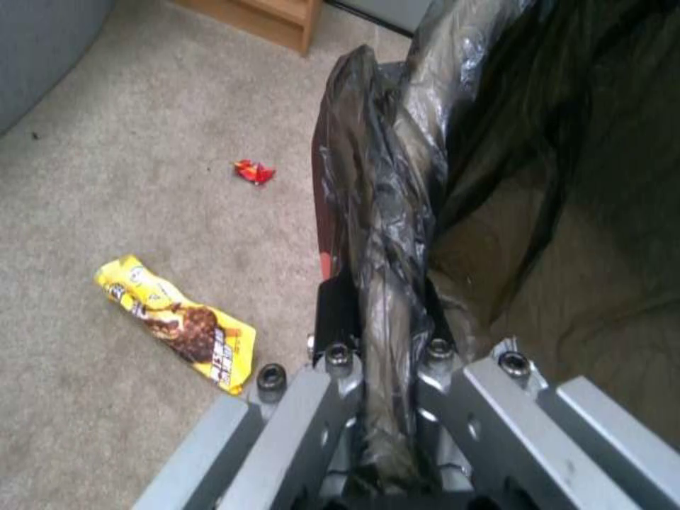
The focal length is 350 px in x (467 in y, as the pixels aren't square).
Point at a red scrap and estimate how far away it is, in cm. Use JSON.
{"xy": [254, 171], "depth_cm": 63.2}
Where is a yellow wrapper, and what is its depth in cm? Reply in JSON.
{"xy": [178, 322], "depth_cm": 43.7}
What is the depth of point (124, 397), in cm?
39.2
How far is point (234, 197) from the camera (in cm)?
59.2
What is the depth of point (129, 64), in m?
0.683
